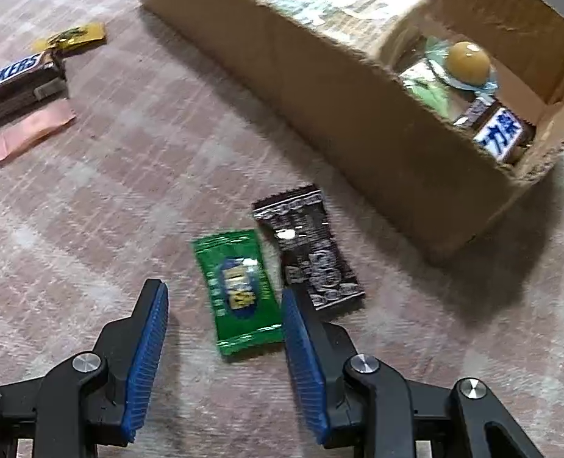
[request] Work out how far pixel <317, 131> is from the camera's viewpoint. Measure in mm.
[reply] Depth: 155 mm.
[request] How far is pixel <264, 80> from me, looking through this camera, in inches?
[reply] 6.3 in.
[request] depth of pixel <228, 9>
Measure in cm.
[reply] The depth is 13.8 cm.
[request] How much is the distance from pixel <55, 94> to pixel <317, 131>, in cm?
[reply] Around 14.7 cm.
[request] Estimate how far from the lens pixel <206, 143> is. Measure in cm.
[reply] Close to 16.6 cm.
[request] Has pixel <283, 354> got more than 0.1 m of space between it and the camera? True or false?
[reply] True
